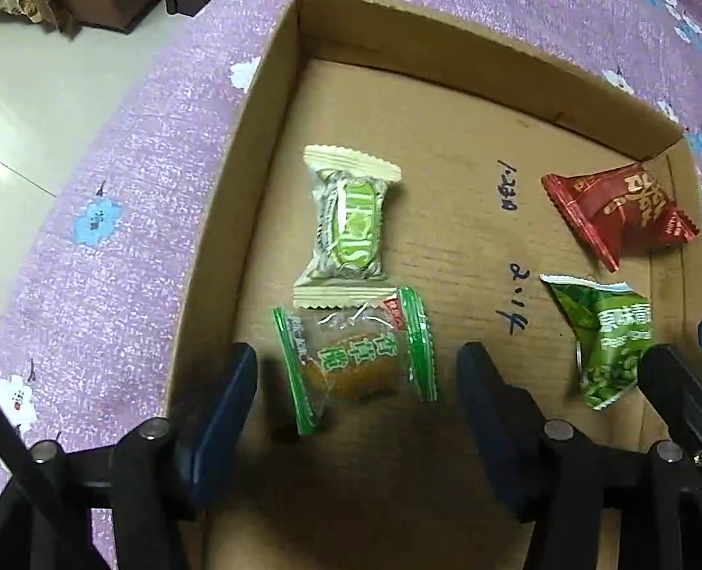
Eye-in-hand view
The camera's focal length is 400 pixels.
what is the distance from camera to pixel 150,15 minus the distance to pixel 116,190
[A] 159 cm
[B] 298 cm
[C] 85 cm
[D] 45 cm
C
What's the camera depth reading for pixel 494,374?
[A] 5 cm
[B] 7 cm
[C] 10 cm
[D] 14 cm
C
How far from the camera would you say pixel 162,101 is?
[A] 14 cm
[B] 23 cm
A
